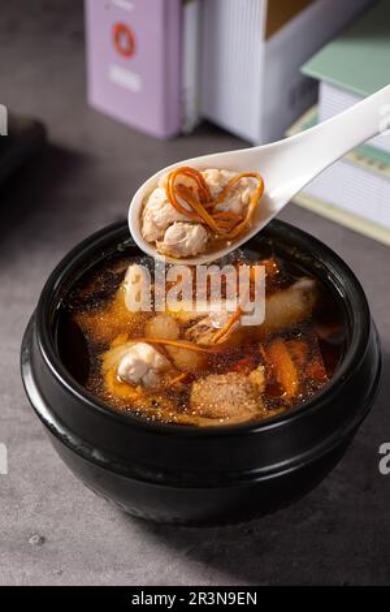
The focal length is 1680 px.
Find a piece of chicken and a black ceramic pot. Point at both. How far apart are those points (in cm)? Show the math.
Piece of chicken: pixel (274, 315), depth ≈ 88.7 cm
Black ceramic pot: pixel (203, 453), depth ≈ 81.0 cm
Difference across the image ≈ 7.6 cm
Depth difference = 88.7 - 81.0 = 7.7 cm
Distance = √(difference across the image² + depth difference²) = √(7.6² + 7.7²) = 10.8 cm
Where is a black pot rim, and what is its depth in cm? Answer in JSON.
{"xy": [176, 429], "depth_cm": 80.7}
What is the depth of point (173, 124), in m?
1.17
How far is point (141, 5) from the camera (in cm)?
111.0
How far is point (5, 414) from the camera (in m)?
0.97
